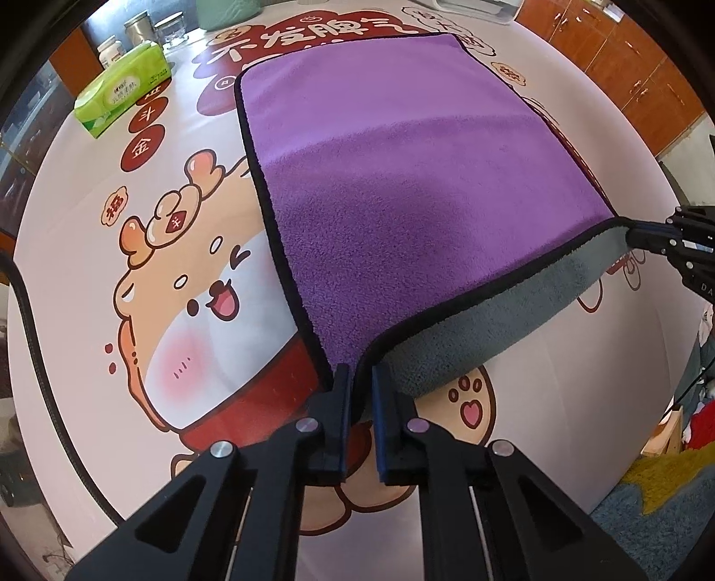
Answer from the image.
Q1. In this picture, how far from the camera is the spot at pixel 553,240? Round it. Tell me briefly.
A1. It's 0.16 meters away.

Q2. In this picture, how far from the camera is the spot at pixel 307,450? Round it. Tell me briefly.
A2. It's 0.07 meters away.

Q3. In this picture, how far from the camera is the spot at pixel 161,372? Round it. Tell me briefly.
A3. It's 0.13 meters away.

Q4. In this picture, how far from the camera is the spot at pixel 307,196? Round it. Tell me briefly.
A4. It's 0.15 meters away.

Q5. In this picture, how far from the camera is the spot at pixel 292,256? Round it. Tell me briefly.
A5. It's 0.15 meters away.

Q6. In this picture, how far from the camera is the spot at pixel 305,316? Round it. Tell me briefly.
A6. It's 0.14 meters away.

